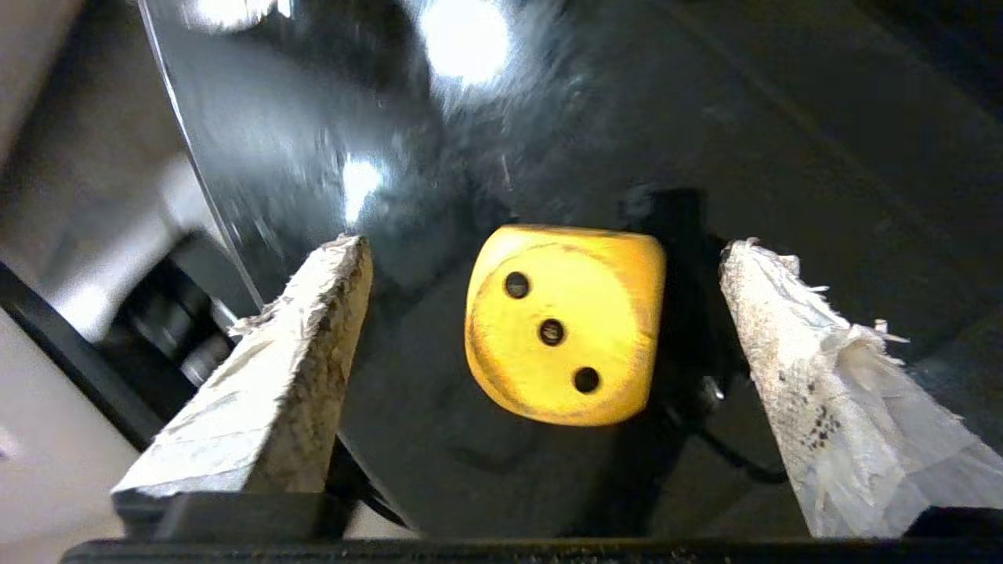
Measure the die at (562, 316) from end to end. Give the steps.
Actual size ≈ 5.0 cm
Edge pixels: (551, 424), (572, 227)
Apparent size = sqrt((572 - 551)^2 + (424 - 227)^2) = 198 px
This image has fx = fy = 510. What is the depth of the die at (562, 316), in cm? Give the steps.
Distance from the camera = focal length * actual size / apparent size = 510 * 5.0 / 198 = 12.9 cm
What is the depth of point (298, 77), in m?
0.204
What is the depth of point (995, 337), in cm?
14.2
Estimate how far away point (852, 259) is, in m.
0.151
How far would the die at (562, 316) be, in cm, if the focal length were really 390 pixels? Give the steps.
Distance from the camera = focal length * actual size / apparent size = 390 * 5.0 / 198 = 9.8 cm
